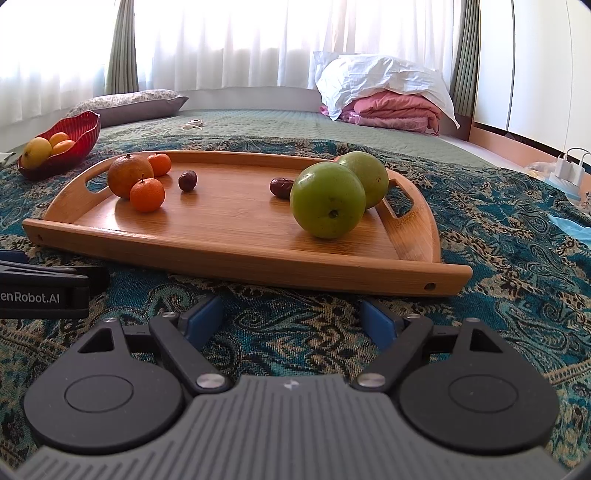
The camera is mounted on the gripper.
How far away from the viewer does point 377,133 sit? 960 millimeters or so.
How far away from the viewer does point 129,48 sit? 1217 millimeters or so.
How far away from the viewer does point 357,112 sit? 1210 millimeters or so.
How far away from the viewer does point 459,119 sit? 1399 millimeters or so.
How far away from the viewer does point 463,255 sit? 210 millimeters or so.
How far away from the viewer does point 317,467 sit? 33 millimeters or so.
